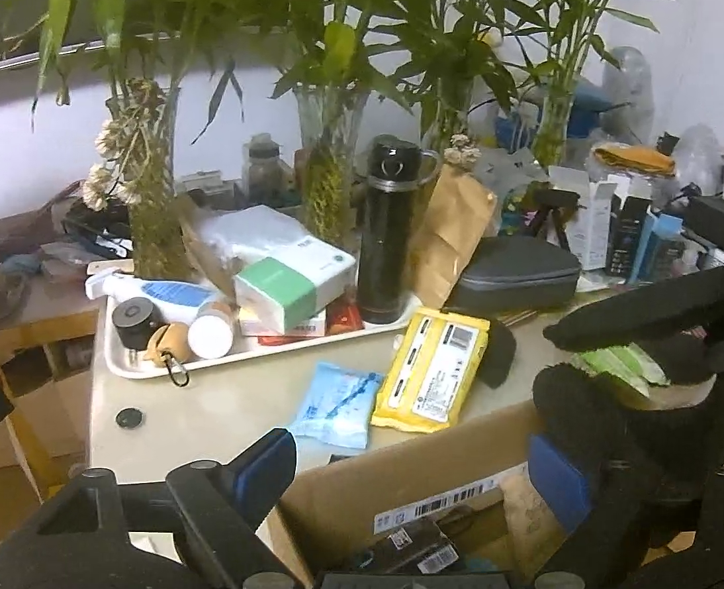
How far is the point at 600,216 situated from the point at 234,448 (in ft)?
2.278

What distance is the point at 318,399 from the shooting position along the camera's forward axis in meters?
0.515

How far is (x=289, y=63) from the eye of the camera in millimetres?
662

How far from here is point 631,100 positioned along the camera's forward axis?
130.7 centimetres

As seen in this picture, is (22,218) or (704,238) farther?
(22,218)

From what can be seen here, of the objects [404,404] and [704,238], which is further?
[704,238]

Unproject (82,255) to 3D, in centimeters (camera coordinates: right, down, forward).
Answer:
(-51.0, -7.7, 78.9)

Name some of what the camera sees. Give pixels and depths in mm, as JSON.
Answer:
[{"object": "white-and-green box", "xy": [290, 280], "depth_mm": 584}, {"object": "grey zipped case", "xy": [516, 275], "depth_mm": 653}, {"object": "brown paper bag", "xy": [451, 241], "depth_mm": 680}, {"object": "white tray", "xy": [151, 370], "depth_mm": 529}, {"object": "black flask", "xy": [385, 234], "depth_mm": 612}]

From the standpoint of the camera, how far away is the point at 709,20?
103.1 centimetres

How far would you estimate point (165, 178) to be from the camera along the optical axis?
0.634 metres

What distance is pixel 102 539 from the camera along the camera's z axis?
0.066 m

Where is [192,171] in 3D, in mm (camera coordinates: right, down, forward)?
(-414, -299, 1117)

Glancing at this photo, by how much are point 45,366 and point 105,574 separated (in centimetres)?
100.2

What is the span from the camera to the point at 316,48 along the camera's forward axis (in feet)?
2.113

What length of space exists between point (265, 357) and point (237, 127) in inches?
28.76

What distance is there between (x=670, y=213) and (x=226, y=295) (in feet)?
2.661

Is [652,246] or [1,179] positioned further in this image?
[1,179]

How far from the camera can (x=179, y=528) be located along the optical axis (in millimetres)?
79
